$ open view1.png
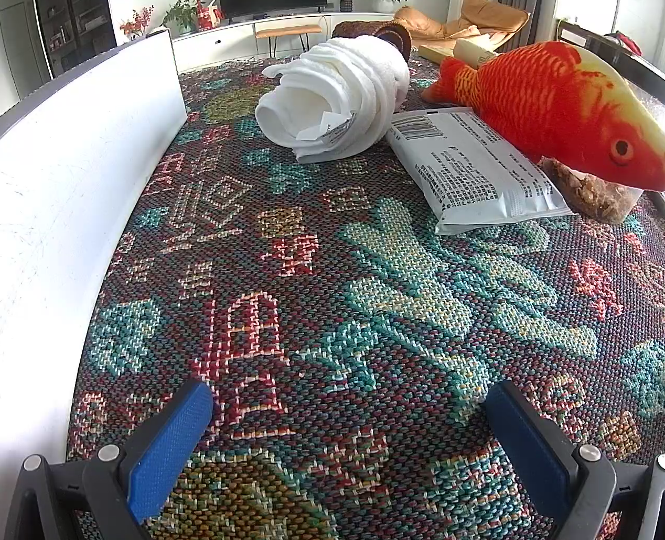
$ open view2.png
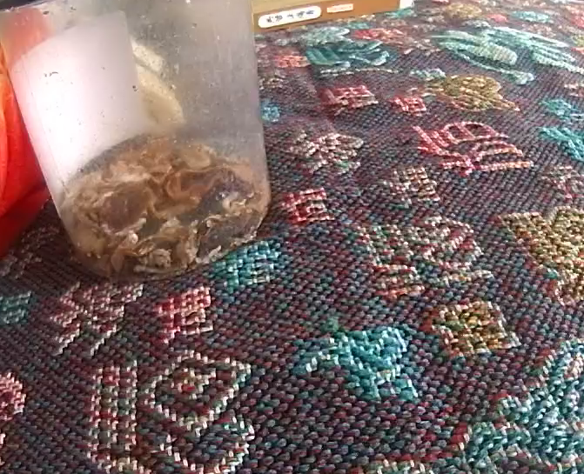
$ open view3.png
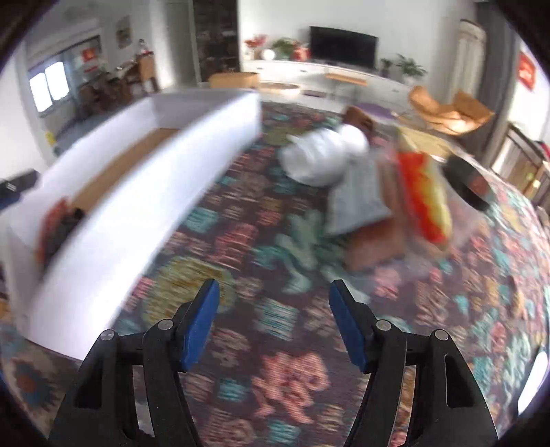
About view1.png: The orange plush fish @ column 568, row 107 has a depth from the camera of 12.7cm.
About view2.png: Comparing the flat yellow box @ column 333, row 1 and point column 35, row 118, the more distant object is the flat yellow box @ column 333, row 1.
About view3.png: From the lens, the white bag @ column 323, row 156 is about 28.0cm away.
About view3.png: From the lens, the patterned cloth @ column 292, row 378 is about 16.2cm away.
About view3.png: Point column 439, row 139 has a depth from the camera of 45.2cm.
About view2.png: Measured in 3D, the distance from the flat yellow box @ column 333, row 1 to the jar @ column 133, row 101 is 35.2cm.
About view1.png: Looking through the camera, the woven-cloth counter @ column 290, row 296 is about 14.2cm away.
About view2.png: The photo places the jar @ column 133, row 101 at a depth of 15.9cm.
